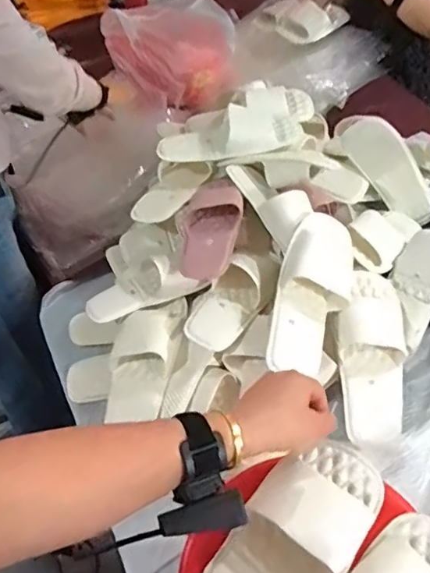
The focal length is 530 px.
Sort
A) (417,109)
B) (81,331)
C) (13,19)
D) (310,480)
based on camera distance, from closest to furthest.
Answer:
(310,480), (13,19), (81,331), (417,109)

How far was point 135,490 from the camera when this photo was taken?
1.300 ft

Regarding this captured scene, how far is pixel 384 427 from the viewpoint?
78.1 centimetres

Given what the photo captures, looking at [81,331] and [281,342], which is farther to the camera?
[81,331]

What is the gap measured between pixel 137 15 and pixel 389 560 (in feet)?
4.064

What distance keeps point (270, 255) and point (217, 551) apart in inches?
19.78

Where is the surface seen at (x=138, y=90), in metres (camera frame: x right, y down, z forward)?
(-0.179, -0.461, 1.228)

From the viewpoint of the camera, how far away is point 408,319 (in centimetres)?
86.1

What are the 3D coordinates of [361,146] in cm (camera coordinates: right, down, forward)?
(29.2, -27.8, 104.7)

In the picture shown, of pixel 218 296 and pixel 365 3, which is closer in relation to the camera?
pixel 218 296

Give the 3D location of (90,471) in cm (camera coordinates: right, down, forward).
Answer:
(-8.9, 13.2, 38.0)

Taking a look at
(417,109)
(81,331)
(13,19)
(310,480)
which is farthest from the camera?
(417,109)

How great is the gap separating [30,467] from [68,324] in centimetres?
62.1

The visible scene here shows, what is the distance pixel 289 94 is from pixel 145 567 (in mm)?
920

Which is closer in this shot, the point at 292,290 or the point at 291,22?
the point at 292,290

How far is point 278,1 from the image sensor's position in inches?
55.03

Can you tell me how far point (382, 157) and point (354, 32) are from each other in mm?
565

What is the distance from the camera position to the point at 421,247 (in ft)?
2.965

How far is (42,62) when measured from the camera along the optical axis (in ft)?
2.662

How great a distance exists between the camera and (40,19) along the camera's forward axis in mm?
1551

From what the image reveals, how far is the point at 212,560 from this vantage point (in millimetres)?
488

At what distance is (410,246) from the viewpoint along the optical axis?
2.996 ft

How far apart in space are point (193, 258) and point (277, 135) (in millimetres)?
296
